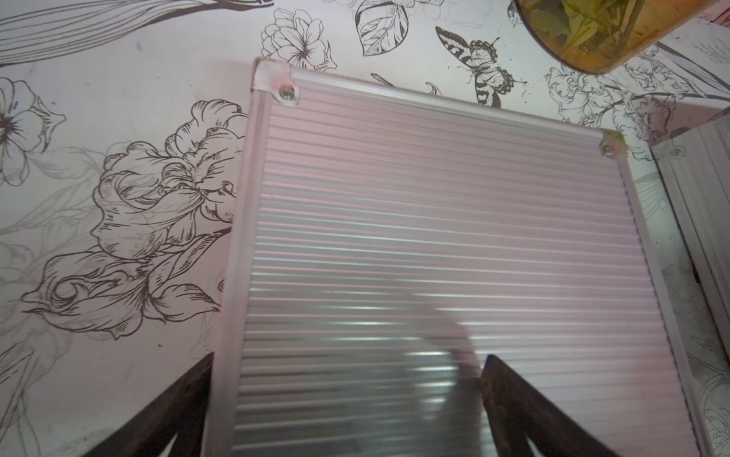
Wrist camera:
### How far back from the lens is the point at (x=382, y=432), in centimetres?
The point at (x=382, y=432) lies at roughly 8.6 cm from the camera.

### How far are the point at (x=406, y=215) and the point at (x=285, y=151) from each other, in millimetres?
The estimated distance from the point at (x=285, y=151) to the point at (x=406, y=215) is 55 mm.

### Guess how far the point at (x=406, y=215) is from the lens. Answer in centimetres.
Along the camera's viewing axis, the point at (x=406, y=215) is 10.7 cm out.

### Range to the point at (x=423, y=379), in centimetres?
From the lens, the point at (x=423, y=379) is about 9.3 cm away.

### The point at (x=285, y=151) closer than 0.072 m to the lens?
Nope.

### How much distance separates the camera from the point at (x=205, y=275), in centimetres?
In this image, the depth of the point at (x=205, y=275) is roughly 13.9 cm.

